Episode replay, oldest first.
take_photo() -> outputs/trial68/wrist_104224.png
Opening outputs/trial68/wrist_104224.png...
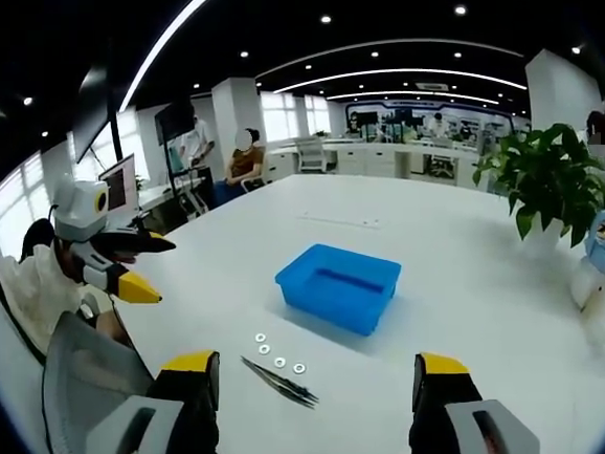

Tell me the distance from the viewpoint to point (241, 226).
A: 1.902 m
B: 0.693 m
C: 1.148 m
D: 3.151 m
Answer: B
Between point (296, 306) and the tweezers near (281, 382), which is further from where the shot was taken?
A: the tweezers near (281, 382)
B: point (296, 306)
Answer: B
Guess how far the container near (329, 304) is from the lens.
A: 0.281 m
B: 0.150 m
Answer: A
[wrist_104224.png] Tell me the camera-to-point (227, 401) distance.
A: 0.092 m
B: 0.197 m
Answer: B
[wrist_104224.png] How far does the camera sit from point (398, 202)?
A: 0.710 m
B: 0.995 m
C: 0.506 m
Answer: A
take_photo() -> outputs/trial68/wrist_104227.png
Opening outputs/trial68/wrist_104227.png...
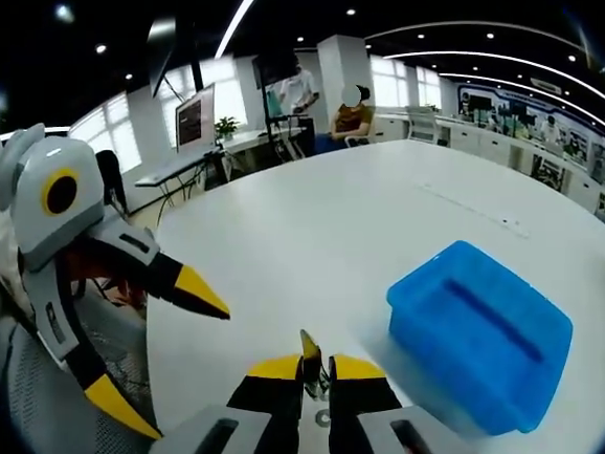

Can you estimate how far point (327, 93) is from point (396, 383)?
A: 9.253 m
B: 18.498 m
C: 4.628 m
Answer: C
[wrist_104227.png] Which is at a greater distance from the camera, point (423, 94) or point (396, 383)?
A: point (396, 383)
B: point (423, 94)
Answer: B
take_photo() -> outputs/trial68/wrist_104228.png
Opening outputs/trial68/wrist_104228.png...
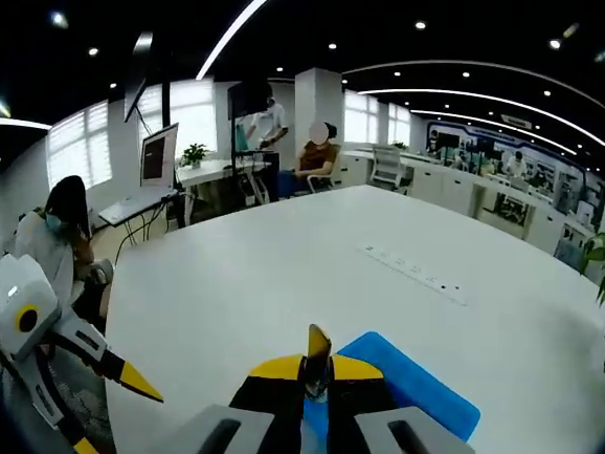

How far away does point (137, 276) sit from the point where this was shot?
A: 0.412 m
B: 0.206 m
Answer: A
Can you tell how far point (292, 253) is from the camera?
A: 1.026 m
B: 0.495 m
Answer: B
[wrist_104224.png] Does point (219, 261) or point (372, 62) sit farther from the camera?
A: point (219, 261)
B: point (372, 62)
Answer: B
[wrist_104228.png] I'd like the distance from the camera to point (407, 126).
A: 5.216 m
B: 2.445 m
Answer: A
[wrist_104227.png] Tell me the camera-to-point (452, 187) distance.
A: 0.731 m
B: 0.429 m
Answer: B
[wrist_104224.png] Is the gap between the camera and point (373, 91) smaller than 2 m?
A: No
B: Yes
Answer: A
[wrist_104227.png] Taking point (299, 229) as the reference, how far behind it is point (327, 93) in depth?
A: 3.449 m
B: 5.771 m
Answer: A
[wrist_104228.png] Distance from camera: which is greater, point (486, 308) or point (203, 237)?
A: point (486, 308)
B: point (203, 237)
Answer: B
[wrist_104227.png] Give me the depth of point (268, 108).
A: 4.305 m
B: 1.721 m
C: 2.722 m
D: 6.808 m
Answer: B
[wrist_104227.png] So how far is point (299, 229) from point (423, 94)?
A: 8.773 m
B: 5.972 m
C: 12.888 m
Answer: B
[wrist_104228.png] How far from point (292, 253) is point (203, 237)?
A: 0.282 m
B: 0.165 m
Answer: A
